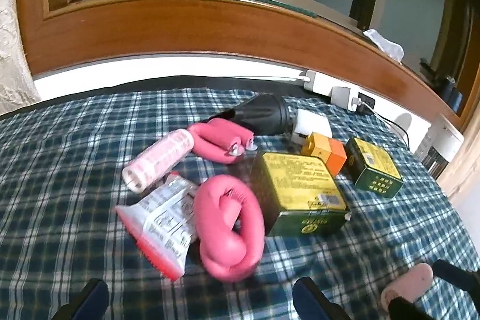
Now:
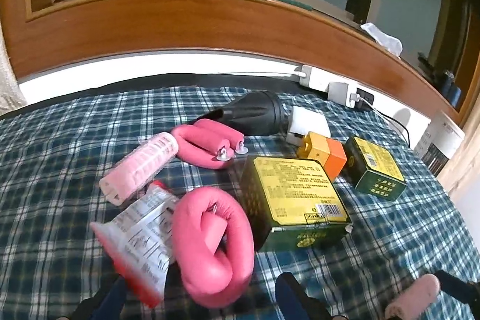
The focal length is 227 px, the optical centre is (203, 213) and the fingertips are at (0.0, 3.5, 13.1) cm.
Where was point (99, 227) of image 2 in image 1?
[123, 210]
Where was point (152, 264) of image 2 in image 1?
[176, 240]
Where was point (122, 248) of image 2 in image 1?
[146, 227]
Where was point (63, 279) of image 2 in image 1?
[86, 258]
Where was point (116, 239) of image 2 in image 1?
[142, 219]
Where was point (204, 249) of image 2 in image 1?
[223, 226]
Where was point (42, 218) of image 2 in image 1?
[65, 203]
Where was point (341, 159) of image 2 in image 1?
[341, 157]
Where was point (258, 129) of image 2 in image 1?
[265, 129]
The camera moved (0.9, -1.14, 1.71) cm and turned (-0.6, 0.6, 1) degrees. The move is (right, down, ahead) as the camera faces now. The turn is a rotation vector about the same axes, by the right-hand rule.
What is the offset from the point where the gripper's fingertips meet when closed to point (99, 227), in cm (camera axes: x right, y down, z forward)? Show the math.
In image 1: (123, 210)
Lens distortion: too large to triangulate
Depth by eye ≈ 12.4 cm
Right of the camera ≈ -6.2 cm
Down from the camera ≈ 0.8 cm
Offset = (right, down, depth) - fingertips = (-6.2, 0.8, 12.4) - (0.0, 3.5, 13.1) = (-6.2, -2.7, -0.7) cm
Is that point where the fingertips would close? no
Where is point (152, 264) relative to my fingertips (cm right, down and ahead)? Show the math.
In image 1: (176, 240)
Lens distortion: small
With the camera's turn undone = (176, 240) rotated by (0.6, -0.6, -1) degrees = (174, 238)
Shift in y = 238 - 264 = -26 px
Pixels from centre = 238 - 213 = 25 px
Depth = (focal length * move down - pixels from centre * move ahead) / shift = (227 * (-1.14) - 25 * 1.71) / (-26) = (-258.78 - 42.75) / (-26) = -301.53 / (-26) = 11.6 cm
Right of the camera = (x - centre x) * depth / focal length = (152 - 203) * 11.6 / 227 = -2.6 cm
Down from the camera = (y - centre y) * depth / focal length = (264 - 213) * 11.6 / 227 = 2.6 cm
Offset = (right, down, depth) - fingertips = (-2.6, 2.6, 11.6) - (0.0, 3.5, 13.1) = (-2.6, -0.9, -1.5) cm
Is that point where the fingertips would close? maybe
